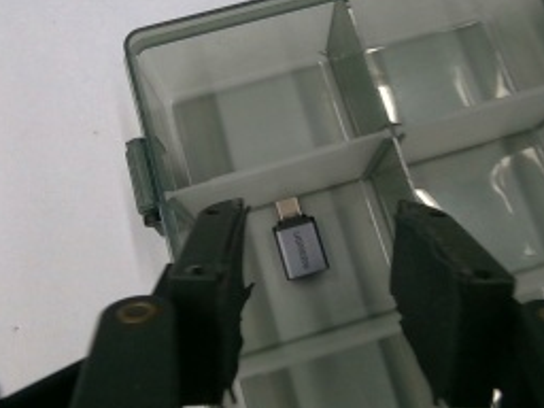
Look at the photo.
Q1. Distance of the small grey metal adapter located at <298, 251> from the lens?
A1. Around 151 mm.

Q2. Is pixel <457, 313> located more distant from the camera compared to pixel <260, 103>?
A2. No.

Q3. Work out how far pixel <355, 309> is from the camera's viewpoint.
A3. Around 153 mm.

Q4. Taking 40 mm as the threshold, is pixel <500, 372> beyond it from the camera?
A4. Yes.

Q5. Tell me if pixel <366, 7> is nearer to the camera than 300 mm.
A5. Yes.

Q6. Camera distance of pixel <171, 113>?
A6. Around 169 mm.

